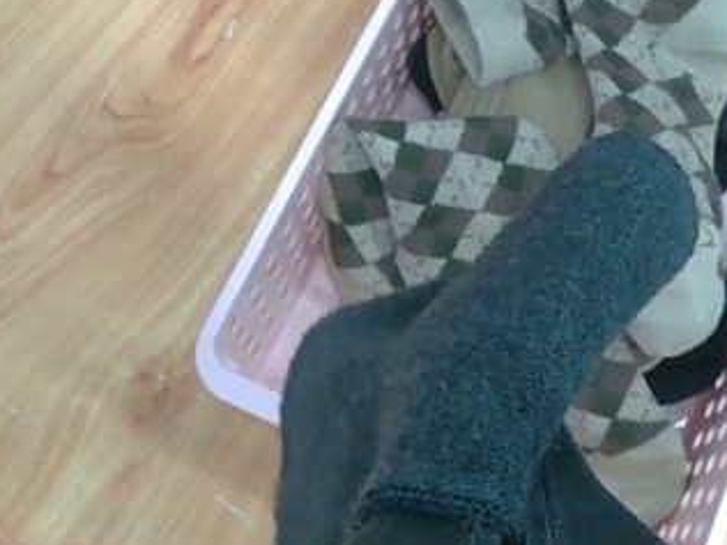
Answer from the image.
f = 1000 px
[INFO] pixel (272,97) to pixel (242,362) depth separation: 8.3 cm
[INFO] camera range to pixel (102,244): 48.4 cm
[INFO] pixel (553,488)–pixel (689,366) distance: 32.7 cm
